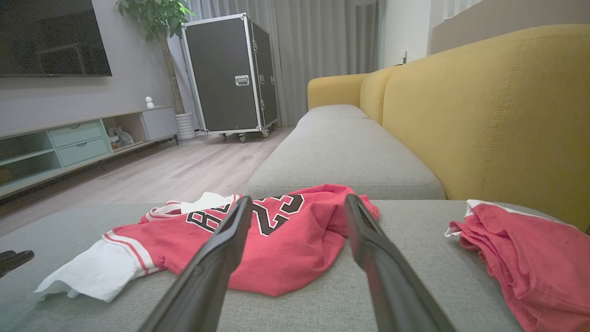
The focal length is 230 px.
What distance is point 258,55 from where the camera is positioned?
2.527 metres

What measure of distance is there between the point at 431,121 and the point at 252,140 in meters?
2.292

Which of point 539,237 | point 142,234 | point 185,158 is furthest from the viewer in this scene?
point 185,158

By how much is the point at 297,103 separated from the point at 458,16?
252.9 centimetres

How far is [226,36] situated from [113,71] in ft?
4.180

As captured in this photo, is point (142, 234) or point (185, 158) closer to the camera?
point (142, 234)

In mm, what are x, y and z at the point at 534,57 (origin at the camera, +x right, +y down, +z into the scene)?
(454, -242, 404)

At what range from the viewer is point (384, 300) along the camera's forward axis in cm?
6.3

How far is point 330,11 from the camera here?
2975 mm

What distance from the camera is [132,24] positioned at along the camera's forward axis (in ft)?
8.352

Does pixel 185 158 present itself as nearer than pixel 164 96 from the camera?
Yes

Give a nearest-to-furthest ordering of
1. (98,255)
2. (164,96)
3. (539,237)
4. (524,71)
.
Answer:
(539,237), (98,255), (524,71), (164,96)

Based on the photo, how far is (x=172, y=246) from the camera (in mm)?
303

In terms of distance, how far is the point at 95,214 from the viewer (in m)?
0.474

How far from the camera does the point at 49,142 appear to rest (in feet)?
5.096

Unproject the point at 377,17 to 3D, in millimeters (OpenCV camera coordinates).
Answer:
(1082, -2196, 2927)

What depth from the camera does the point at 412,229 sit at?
1.075 feet

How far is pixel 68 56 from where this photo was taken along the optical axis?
6.113 ft

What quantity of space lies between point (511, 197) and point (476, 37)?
911 mm

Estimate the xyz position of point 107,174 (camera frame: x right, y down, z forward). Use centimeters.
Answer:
(-165.4, -9.1, 196.4)

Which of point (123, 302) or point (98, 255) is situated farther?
point (98, 255)

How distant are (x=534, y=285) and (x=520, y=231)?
3.04 inches

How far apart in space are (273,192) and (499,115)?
1.776ft
